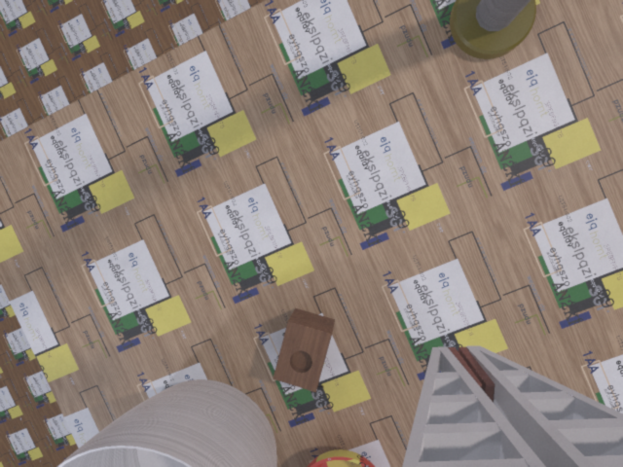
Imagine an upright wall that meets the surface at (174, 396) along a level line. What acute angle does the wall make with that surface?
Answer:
~8 degrees
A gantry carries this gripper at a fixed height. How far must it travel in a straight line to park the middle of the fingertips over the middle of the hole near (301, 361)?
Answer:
~0.174 metres
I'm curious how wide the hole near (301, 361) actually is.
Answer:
~0.027 metres
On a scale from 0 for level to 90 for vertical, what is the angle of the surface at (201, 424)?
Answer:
~86 degrees
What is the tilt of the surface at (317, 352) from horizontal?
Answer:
~0 degrees
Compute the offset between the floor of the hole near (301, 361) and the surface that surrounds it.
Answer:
~0.012 metres
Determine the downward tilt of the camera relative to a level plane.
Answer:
~82 degrees
